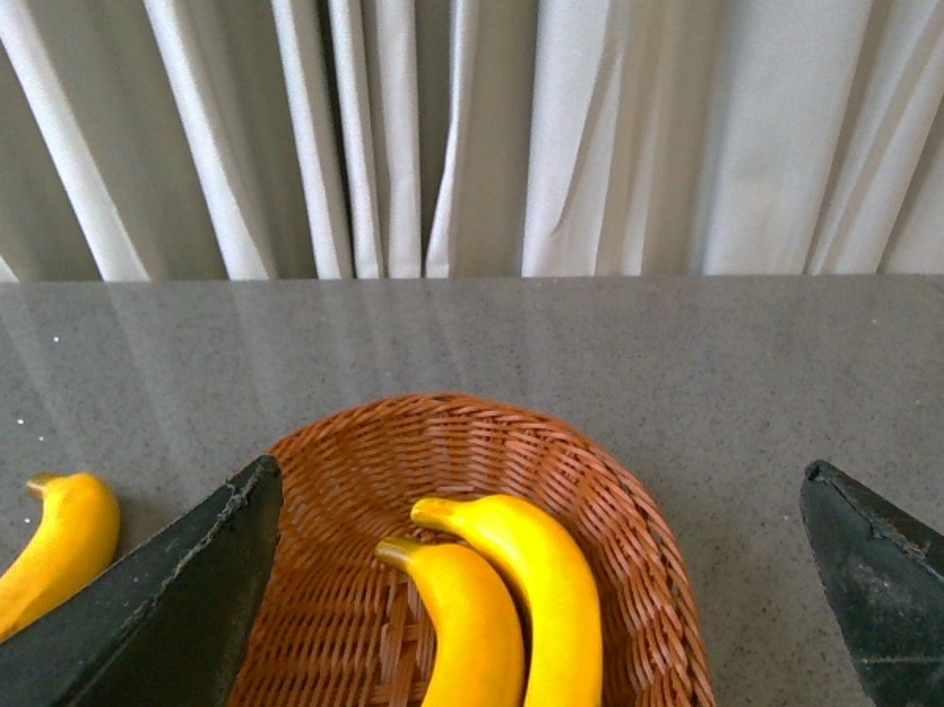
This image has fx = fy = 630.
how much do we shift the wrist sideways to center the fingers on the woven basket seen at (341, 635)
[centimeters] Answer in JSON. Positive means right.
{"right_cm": -8.2}
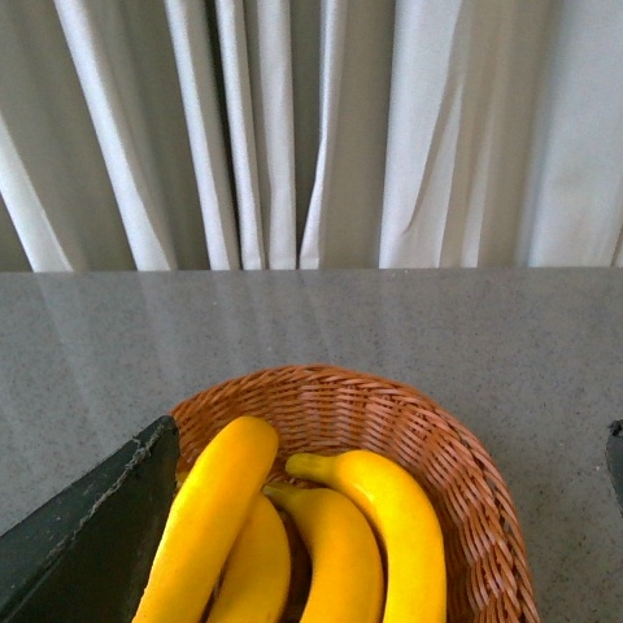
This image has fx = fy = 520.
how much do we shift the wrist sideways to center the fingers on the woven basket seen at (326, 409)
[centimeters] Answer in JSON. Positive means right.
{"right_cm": -2.6}
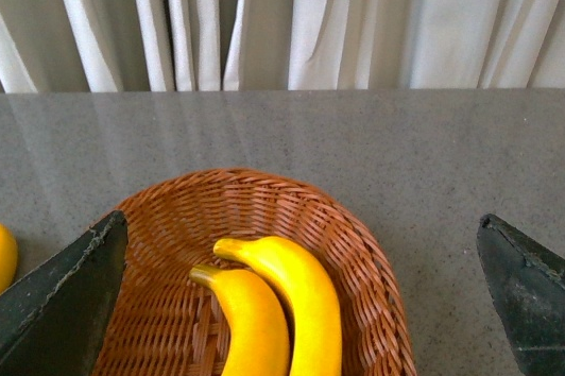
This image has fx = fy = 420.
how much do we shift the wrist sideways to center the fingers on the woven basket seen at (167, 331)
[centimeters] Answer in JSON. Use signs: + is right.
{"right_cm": -8.3}
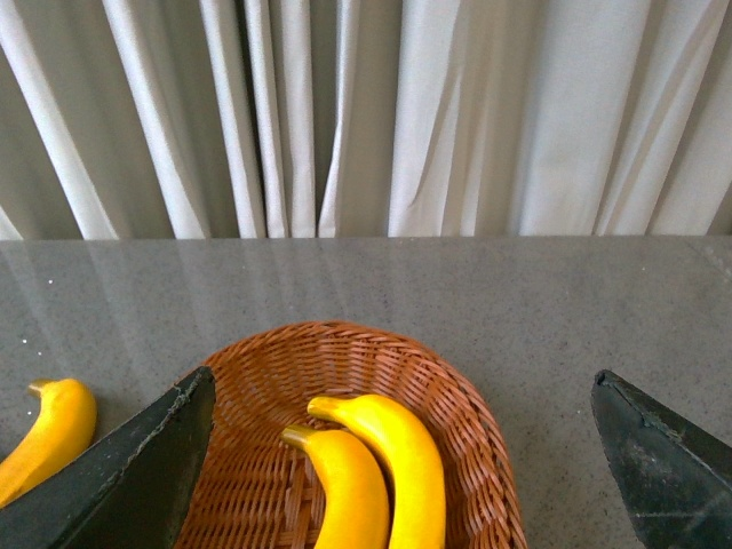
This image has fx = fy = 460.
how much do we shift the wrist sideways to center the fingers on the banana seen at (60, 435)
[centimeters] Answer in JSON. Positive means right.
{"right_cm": -23.6}
